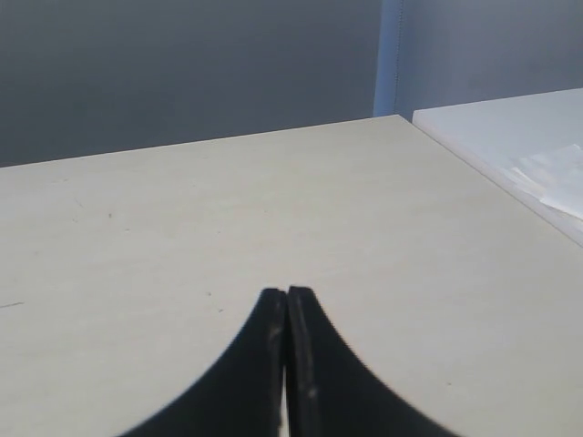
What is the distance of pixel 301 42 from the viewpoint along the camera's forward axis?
2.688ft

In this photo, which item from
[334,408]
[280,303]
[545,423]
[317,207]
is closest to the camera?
[334,408]

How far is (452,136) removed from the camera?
0.615m

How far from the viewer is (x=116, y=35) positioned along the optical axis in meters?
0.712

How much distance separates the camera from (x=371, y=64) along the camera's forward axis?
88.9cm

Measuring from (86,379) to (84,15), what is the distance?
1.866 feet

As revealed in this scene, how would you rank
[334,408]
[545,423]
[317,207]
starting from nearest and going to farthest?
[334,408], [545,423], [317,207]

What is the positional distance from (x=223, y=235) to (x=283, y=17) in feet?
1.593

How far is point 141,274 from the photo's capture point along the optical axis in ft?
1.355

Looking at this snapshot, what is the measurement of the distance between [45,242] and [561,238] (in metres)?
0.509

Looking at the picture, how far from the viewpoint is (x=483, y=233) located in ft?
1.466

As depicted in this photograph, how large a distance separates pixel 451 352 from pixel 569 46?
0.665 metres

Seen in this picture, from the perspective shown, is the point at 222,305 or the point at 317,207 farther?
the point at 317,207

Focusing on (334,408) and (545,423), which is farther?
(545,423)

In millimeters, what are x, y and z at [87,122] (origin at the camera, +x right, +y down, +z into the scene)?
(-341, -130, 761)

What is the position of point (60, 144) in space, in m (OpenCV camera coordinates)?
(-0.388, -0.093, 0.764)

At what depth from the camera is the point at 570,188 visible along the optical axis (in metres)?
0.486

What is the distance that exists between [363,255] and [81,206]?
1.056 ft

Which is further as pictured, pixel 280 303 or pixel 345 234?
pixel 345 234

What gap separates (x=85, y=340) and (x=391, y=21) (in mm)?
765

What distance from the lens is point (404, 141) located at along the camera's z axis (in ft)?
2.041

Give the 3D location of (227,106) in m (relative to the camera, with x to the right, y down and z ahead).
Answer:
(-0.116, -0.171, 0.830)

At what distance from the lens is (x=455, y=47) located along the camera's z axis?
843 mm
